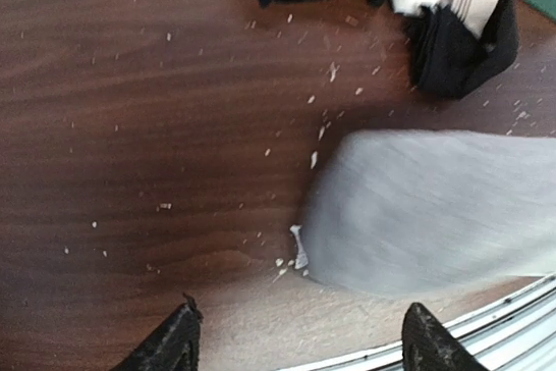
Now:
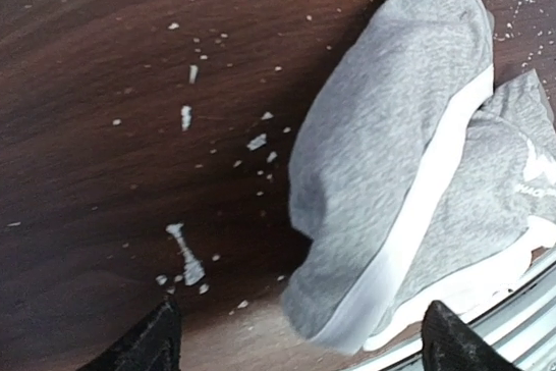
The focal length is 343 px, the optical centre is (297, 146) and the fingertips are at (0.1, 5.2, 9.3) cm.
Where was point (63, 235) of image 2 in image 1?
[212, 221]
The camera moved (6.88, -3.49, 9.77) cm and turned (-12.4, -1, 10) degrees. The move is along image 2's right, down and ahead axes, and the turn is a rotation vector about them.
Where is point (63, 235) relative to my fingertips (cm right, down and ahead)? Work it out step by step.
Match in image 1: (212, 221)
Lens distortion: too large to triangulate
Estimated depth ≈ 14.5 cm
Right of the camera ≈ -12.1 cm
Down from the camera ≈ 4.6 cm
Offset = (right, down, depth) − fingertips = (-12.1, 4.6, 14.5) − (0.1, 5.2, 9.3) = (-12.2, -0.6, 5.2) cm
If I closed now, would that point be between the fingertips? no
